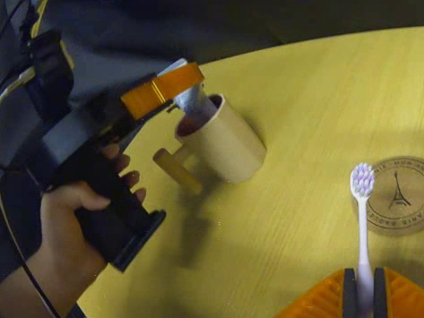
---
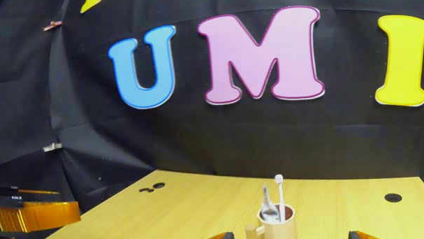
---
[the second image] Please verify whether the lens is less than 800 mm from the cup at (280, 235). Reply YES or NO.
YES
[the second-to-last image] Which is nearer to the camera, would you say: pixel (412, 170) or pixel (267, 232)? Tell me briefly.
Measured from the camera, the closer of pixel (412, 170) and pixel (267, 232) is pixel (412, 170).
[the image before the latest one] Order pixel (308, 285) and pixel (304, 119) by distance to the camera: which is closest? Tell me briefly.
Out of pixel (308, 285) and pixel (304, 119), closest to the camera is pixel (308, 285).
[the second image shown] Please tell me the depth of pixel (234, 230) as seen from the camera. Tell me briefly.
From where the picture was taken, pixel (234, 230) is about 484 mm away.
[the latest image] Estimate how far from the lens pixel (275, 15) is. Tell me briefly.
The camera sees pixel (275, 15) at a depth of 556 mm.
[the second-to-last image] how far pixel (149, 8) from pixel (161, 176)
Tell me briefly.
Taking depth into account, pixel (149, 8) and pixel (161, 176) are 415 mm apart.
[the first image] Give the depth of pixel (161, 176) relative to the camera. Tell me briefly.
From where the picture was taken, pixel (161, 176) is about 517 mm away.
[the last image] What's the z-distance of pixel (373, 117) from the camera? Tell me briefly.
The estimated depth of pixel (373, 117) from the camera is 515 mm.
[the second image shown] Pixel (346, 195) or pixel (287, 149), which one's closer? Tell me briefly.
Of pixel (287, 149) and pixel (346, 195), nearest the camera position is pixel (346, 195).
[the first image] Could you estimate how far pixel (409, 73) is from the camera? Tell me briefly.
The range from the camera to pixel (409, 73) is 298 mm.
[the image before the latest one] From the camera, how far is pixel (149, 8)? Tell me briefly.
Relative to the camera, pixel (149, 8) sits at a depth of 574 mm.
